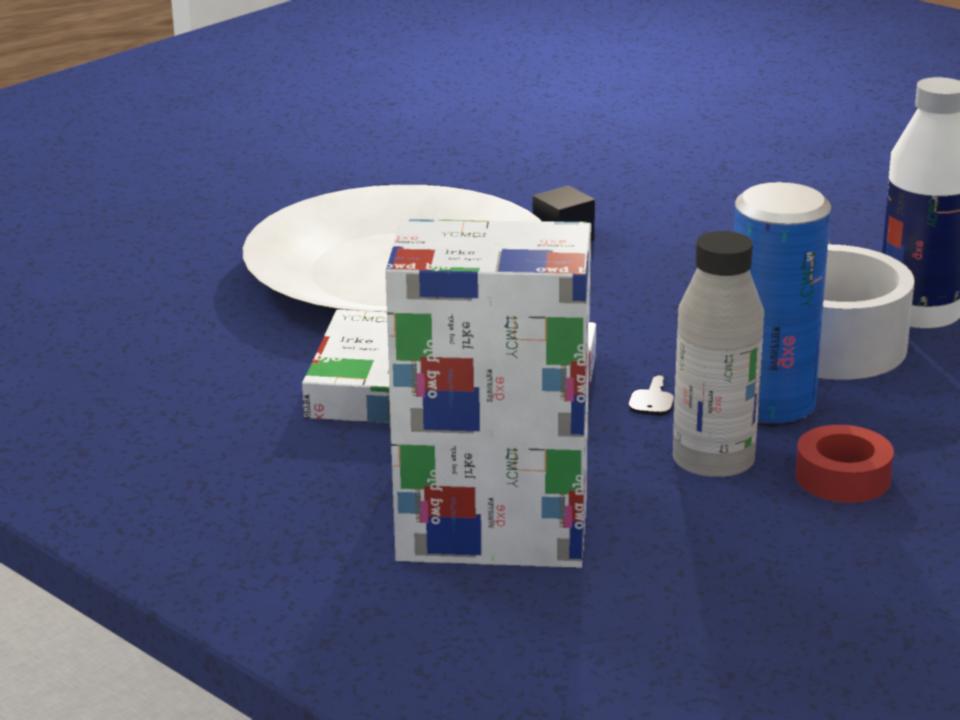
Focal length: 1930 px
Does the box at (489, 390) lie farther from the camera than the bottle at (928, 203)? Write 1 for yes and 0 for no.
0

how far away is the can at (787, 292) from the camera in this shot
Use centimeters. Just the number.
107.6

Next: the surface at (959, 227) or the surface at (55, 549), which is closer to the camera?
surface at (55, 549)

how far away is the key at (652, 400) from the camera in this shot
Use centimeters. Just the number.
114.3

